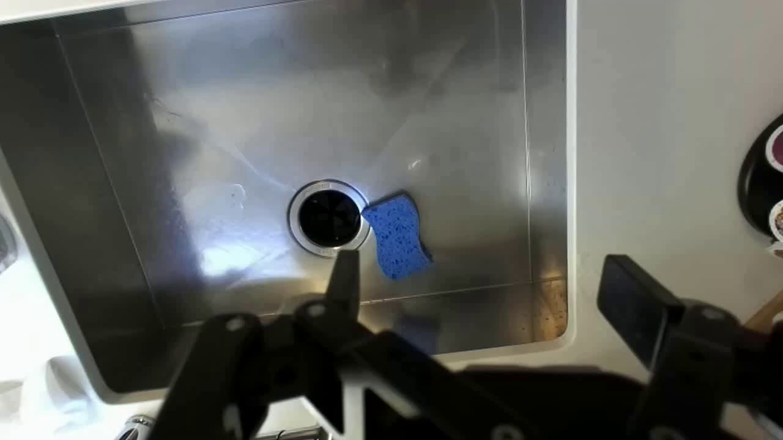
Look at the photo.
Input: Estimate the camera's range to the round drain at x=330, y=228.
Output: 64.9 centimeters.
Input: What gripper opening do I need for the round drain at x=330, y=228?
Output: 10.3 centimeters.
